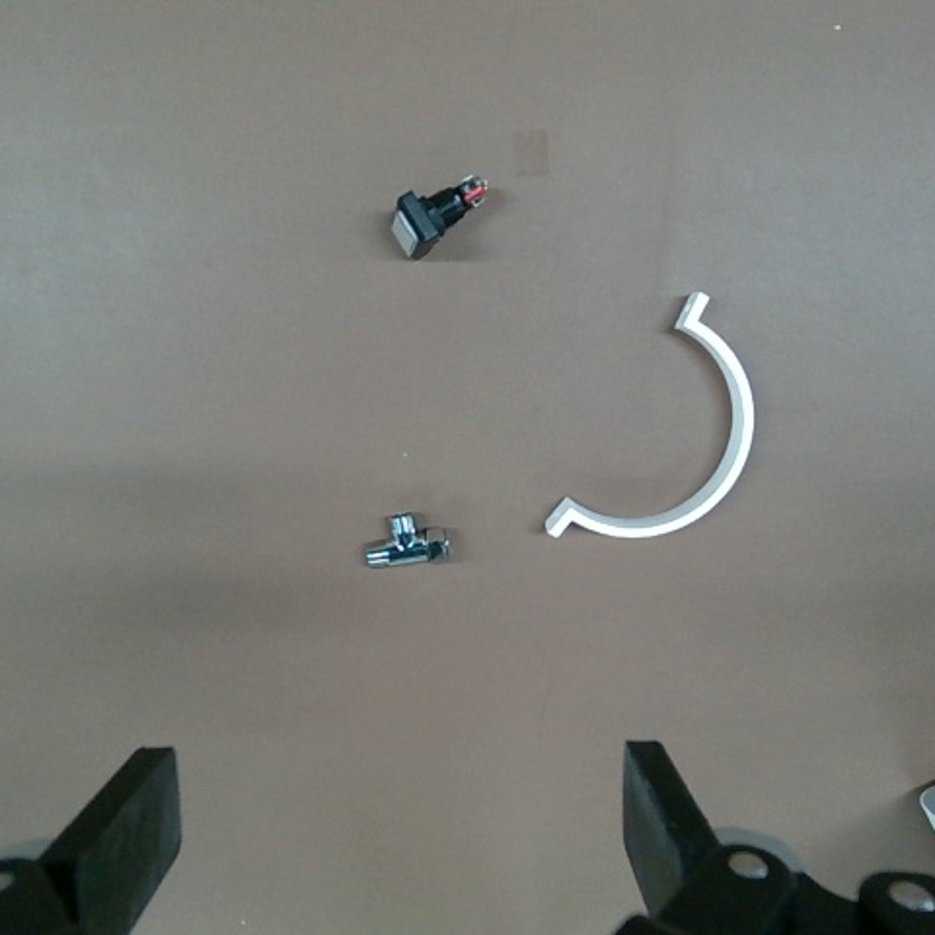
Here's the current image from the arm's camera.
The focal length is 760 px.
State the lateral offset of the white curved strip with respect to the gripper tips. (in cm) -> 18.5 cm right.
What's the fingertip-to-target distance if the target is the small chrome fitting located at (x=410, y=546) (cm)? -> Approx. 37.6 cm.
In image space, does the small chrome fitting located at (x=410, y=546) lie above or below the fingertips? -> Above.
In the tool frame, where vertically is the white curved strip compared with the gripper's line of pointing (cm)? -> 1.3 cm up.
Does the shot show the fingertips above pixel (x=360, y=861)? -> Yes.
